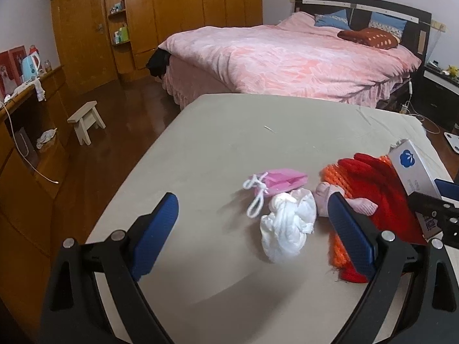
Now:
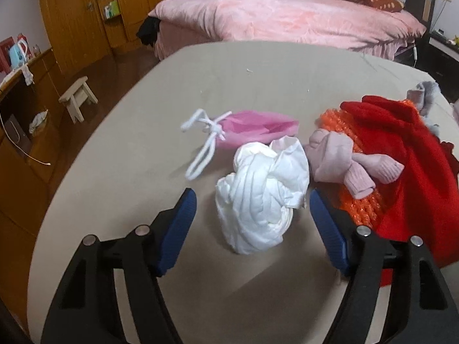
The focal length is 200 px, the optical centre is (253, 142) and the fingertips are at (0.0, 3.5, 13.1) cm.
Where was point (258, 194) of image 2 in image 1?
[290, 224]
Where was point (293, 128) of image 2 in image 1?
[303, 179]
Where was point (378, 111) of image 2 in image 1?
[364, 167]
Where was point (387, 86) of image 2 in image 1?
[377, 138]
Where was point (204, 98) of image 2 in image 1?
[232, 152]
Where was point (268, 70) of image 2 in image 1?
[282, 128]
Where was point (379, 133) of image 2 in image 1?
[363, 183]
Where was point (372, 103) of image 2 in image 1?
[360, 160]
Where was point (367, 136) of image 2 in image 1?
[355, 185]
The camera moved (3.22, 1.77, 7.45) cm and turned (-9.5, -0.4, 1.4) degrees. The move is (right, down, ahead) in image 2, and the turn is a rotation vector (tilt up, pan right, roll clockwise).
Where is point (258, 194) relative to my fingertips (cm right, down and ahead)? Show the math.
Match in image 1: (290, 224)
Lens distortion: too large to triangulate
Depth ≈ 9.7 cm
Right of the camera = (x - centre x) * depth / focal length = (258 - 253) * 9.7 / 200 = 0.2 cm
Down from the camera = (y - centre y) * depth / focal length = (194 - 142) * 9.7 / 200 = 2.5 cm
Offset = (right, down, depth) - fingertips = (0.2, 2.5, 9.7) - (0.0, 3.5, 13.1) = (0.2, -1.0, -3.4) cm
Would closing now pinch that exact spot? maybe
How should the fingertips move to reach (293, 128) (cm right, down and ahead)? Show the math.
Match in image 1: (303, 179)
Lens distortion: too large to triangulate
Depth ≈ 16.4 cm
Right of the camera = (x - centre x) * depth / focal length = (293 - 253) * 16.4 / 200 = 3.3 cm
Down from the camera = (y - centre y) * depth / focal length = (128 - 142) * 16.4 / 200 = -1.1 cm
Offset = (right, down, depth) - fingertips = (3.3, -1.1, 16.4) - (0.0, 3.5, 13.1) = (3.3, -4.6, 3.3) cm
Would closing now pinch that exact spot? no
